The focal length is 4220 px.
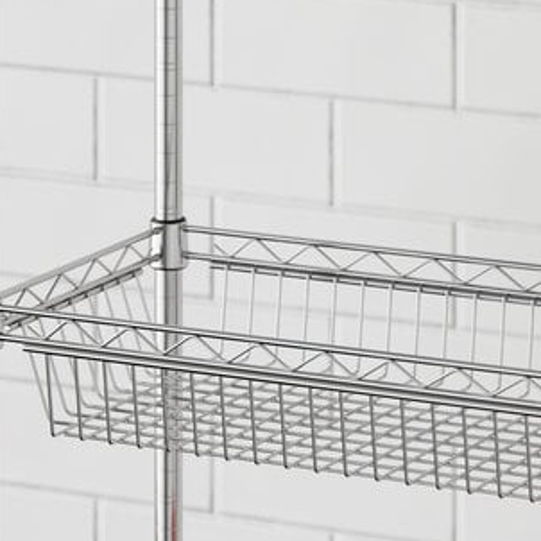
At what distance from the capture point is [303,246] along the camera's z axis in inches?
176

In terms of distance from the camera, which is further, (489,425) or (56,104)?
(56,104)

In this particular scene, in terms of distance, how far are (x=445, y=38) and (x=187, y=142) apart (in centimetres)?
40

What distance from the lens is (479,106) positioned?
14.5ft

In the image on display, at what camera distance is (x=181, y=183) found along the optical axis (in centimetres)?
459

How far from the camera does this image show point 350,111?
4538 mm

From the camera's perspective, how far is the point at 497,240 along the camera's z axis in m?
4.43

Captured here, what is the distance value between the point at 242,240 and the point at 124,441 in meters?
0.82

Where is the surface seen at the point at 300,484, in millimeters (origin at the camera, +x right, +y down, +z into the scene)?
(33, 238, 4685)

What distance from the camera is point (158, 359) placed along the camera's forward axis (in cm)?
371

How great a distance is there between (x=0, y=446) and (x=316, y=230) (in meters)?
0.60

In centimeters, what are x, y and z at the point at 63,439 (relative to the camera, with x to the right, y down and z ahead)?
(-24, 20, 495)

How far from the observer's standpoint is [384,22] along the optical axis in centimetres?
448

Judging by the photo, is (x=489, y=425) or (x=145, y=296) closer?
(x=489, y=425)

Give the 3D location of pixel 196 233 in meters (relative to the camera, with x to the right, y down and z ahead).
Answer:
(-0.08, -0.04, 4.63)

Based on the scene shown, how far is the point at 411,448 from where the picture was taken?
3.71 meters

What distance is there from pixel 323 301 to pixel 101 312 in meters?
0.36

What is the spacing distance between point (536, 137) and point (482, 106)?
0.07m

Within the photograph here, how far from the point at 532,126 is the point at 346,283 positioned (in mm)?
286

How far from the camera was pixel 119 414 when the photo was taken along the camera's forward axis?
14.7 feet
